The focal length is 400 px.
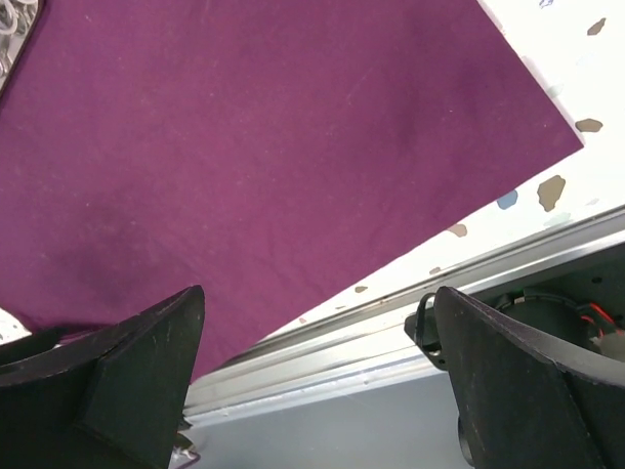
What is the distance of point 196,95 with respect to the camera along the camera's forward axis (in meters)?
0.280

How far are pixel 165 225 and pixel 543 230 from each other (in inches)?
12.01

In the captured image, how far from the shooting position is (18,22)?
10.98 inches

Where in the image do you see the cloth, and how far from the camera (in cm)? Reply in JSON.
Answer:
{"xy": [243, 146], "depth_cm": 29.4}

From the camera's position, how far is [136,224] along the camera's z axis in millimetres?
375

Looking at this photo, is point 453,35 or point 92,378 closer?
point 92,378

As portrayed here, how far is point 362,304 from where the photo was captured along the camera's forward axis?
36.1 cm

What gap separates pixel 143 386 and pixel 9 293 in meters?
0.546

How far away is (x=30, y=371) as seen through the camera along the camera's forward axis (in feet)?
0.227

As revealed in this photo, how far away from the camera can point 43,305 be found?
1.682 ft

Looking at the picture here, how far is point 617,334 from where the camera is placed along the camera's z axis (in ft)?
0.972

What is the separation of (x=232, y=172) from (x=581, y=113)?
9.10 inches

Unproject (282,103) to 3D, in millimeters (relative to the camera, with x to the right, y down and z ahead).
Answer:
(-20, -86, 267)

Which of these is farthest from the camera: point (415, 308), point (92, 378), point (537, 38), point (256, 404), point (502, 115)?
point (256, 404)

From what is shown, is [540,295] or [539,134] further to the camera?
[540,295]

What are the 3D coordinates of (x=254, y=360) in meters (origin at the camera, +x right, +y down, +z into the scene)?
(-0.066, 0.145, 0.459)

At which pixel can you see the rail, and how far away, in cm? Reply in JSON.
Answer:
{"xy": [397, 335], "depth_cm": 37.0}

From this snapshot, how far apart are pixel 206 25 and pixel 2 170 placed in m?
0.268

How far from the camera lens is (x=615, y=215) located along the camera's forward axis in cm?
25.1
